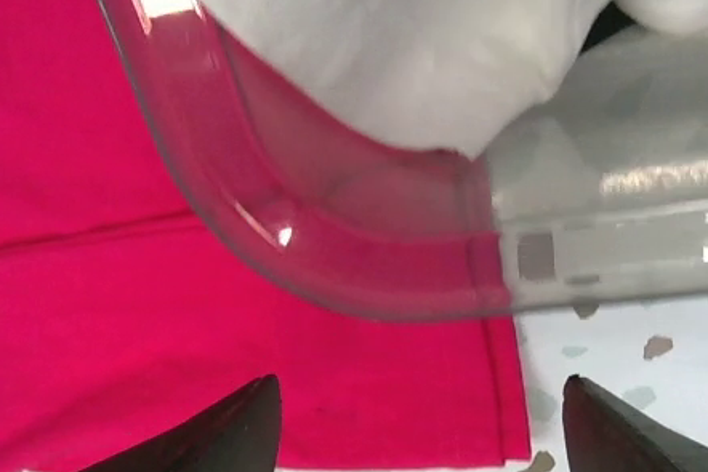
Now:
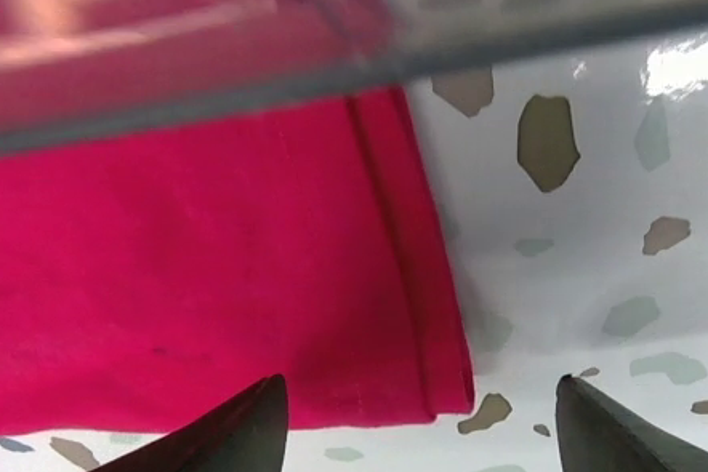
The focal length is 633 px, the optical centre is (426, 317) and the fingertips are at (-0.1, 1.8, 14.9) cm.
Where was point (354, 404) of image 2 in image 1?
[450, 450]
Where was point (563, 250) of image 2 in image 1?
[593, 354]
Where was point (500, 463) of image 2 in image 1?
out of view
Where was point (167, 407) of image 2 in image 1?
[316, 454]
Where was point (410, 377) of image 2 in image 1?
[491, 432]
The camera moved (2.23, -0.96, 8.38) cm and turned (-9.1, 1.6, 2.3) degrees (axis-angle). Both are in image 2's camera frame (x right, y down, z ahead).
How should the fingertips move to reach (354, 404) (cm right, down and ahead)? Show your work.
Same point in image 1: (450, 450)
Lens distortion: small
With the camera's turn undone = (450, 450) rotated by (9.1, -1.6, -2.3) degrees = (435, 347)
Disparity in x = 435 − 354 = 81 px
Pixels from centre = 435 − 426 = 9 px
Depth = (focal length × move right − pixels from centre × move ahead) / disparity = (633 × 2.23 − 9 × 8.38) / 81 = (1411.59 − 75.42) / 81 = 1336.17 / 81 = 16.5 cm
Right of the camera = (x − centre x) × depth / focal length = (354 − 426) × 16.5 / 633 = -1.9 cm
Down from the camera = (y − centre y) × depth / focal length = (404 − 317) × 16.5 / 633 = 2.3 cm
From the fingertips = (right, down, depth) − fingertips = (-1.9, 2.3, 16.5) − (-0.1, 1.8, 14.9) = (-1.8, 0.5, 1.6) cm
Would closing now pinch that exact spot? maybe
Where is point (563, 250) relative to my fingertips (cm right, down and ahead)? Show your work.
Same point in image 1: (593, 354)
Lens distortion: small, but the parallax is too slight for a reliable depth
Estimated depth ≈ 14.2 cm
Right of the camera = (x − centre x) × depth / focal length = (563 − 426) × 14.2 / 633 = 3.1 cm
Down from the camera = (y − centre y) × depth / focal length = (250 − 317) × 14.2 / 633 = -1.5 cm
From the fingertips = (right, down, depth) − fingertips = (3.1, -1.5, 14.2) − (-0.1, 1.8, 14.9) = (3.2, -3.3, -0.7) cm
Would closing now pinch that exact spot? no
